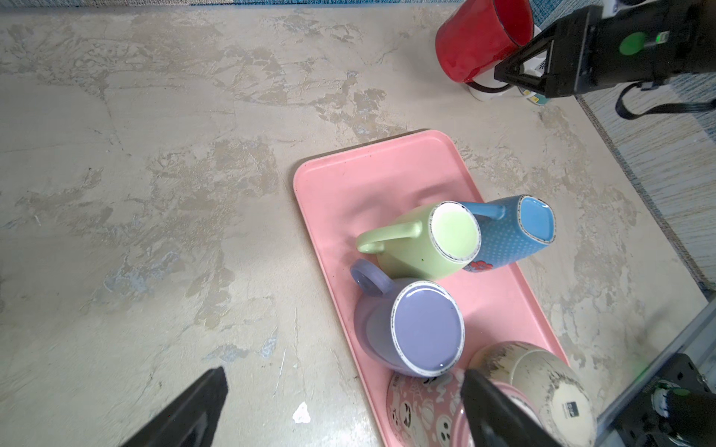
1. Where would you grab the red mug @ 488,28, its left or right side, to pull it out toward the nearest side edge of the image?
right
2. Suppose a grasp at the current spot misses the green mug @ 429,244. Seen from the camera, which side of the green mug @ 429,244 did the empty grasp land on, right or left?
left
3. Which direction, left or right, in the camera's frame, would you tell someone to slide the gripper so it sits level with the green mug @ 429,244 side to side?
right
